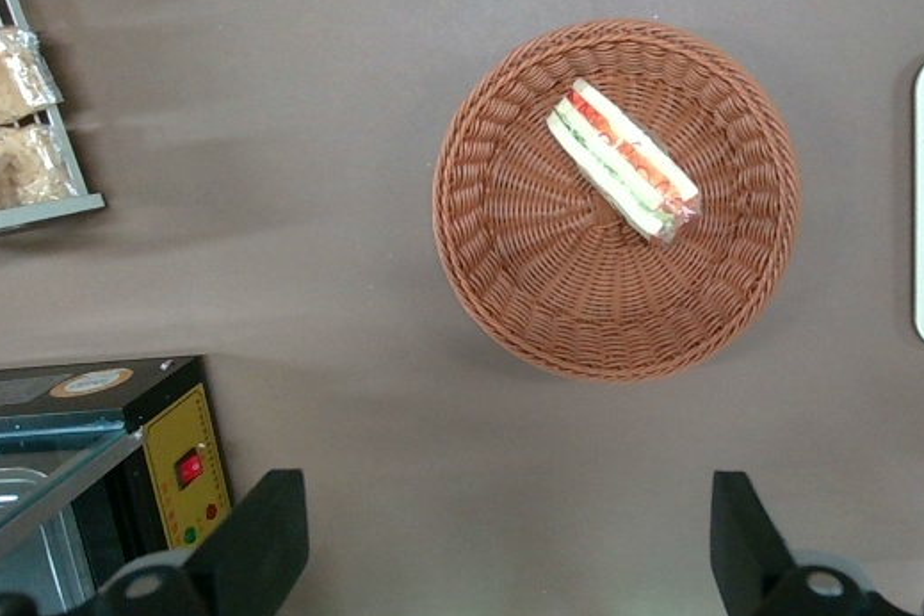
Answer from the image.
Operator: Can you estimate how wide the woven basket at pixel (561, 296) actually is? (in meters)
Robot: approx. 0.287 m
Operator: What is the depth value of the woven basket at pixel (561, 296)? (in meters)
Robot: approx. 0.615 m
